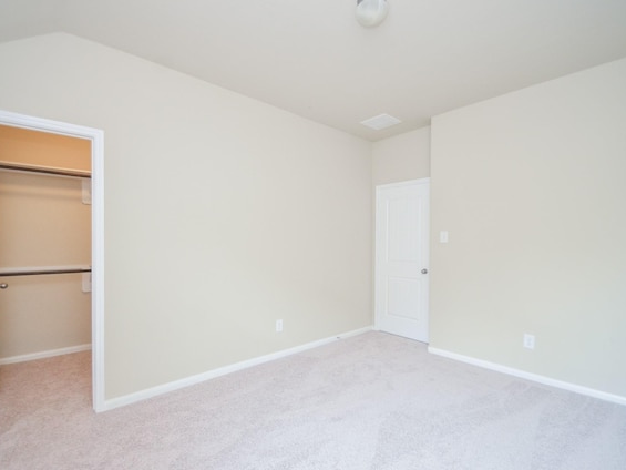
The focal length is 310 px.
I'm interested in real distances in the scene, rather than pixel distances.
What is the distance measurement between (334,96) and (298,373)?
2.76 meters

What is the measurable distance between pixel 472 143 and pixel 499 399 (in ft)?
8.03

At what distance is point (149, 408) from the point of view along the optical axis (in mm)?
2374

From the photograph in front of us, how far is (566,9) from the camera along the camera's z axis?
77.2 inches

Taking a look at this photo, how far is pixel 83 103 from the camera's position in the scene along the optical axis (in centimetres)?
226

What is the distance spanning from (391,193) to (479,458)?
316 centimetres

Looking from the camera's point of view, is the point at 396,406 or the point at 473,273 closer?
the point at 396,406

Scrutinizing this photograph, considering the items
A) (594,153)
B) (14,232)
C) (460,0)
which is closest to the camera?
(460,0)

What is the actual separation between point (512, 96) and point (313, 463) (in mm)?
3519

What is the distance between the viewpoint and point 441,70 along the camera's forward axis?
2.64 m

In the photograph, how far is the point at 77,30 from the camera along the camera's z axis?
2.14 m

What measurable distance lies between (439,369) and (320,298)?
4.94ft

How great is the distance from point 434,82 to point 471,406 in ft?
9.01

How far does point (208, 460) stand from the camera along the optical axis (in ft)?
5.98

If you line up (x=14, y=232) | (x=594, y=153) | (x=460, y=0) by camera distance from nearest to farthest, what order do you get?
(x=460, y=0), (x=594, y=153), (x=14, y=232)

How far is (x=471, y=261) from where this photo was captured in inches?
132

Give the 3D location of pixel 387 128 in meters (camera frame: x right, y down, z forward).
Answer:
(0.94, -1.36, 3.99)

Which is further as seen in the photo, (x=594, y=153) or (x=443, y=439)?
(x=594, y=153)

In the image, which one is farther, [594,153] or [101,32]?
[594,153]

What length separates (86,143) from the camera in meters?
3.65

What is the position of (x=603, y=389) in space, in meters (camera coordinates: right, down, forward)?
(2.38, 1.27, 2.59)

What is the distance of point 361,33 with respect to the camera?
7.14 ft

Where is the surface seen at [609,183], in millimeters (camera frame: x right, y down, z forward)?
(2424, -421, 2573)
